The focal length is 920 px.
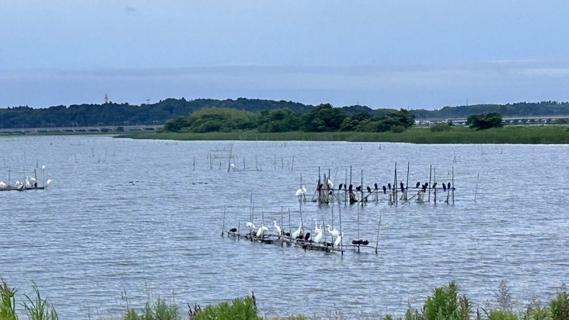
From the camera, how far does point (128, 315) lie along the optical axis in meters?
12.8

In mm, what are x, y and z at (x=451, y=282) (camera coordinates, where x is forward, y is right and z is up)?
(12840, 2297, -1683)

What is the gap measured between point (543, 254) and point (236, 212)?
57.8 feet

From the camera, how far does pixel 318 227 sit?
3241 centimetres

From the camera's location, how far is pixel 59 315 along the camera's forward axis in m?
20.0

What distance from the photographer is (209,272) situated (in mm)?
26884

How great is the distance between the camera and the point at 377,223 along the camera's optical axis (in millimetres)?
40013

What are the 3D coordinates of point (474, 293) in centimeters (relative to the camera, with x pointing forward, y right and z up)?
(2272, 459, -323)

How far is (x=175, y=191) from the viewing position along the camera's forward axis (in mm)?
58057

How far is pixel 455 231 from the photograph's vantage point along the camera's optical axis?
36.4m

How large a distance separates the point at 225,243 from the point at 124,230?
6378 millimetres

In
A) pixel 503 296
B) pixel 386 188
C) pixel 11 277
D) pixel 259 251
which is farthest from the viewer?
pixel 386 188

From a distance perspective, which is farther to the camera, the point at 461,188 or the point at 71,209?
the point at 461,188

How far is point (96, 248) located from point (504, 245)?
14255 millimetres

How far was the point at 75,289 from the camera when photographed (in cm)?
2408

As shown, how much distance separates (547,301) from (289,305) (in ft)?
18.8

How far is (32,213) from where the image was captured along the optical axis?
46743 mm

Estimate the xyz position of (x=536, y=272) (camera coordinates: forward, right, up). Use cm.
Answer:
(2631, 706, -315)

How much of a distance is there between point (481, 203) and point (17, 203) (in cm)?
2586

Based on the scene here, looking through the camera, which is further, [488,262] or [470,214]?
[470,214]

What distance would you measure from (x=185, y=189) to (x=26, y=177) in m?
16.9

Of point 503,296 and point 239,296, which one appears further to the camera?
point 239,296

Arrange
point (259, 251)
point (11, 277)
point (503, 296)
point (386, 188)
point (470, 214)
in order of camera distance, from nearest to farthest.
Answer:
point (503, 296) → point (11, 277) → point (259, 251) → point (470, 214) → point (386, 188)
